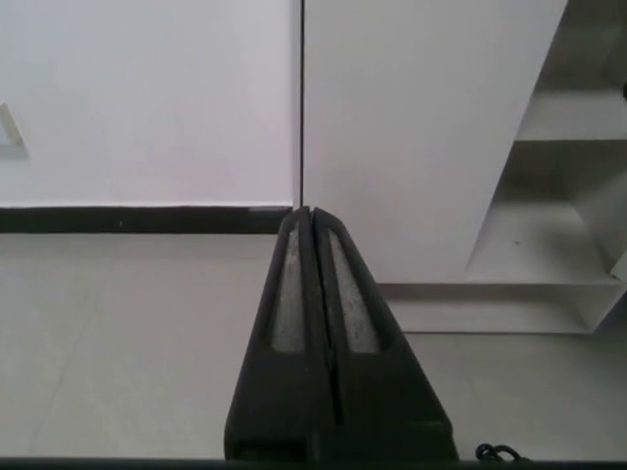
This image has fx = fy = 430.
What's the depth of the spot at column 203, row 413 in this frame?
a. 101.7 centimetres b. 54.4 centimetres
b. 54.4 centimetres
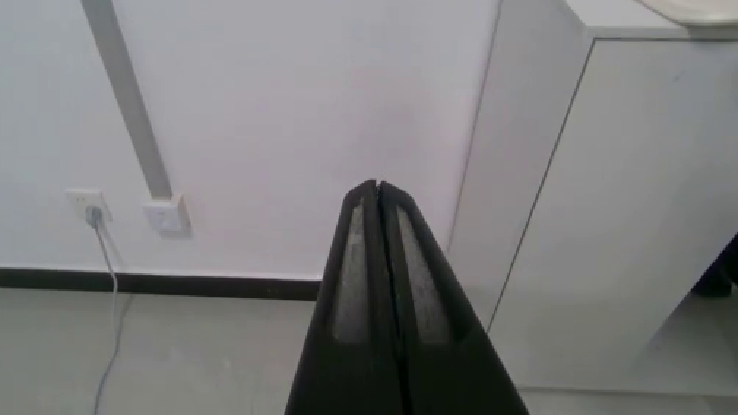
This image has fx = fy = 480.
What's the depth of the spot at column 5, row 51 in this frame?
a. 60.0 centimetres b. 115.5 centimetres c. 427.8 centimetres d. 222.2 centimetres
a. 60.0 centimetres
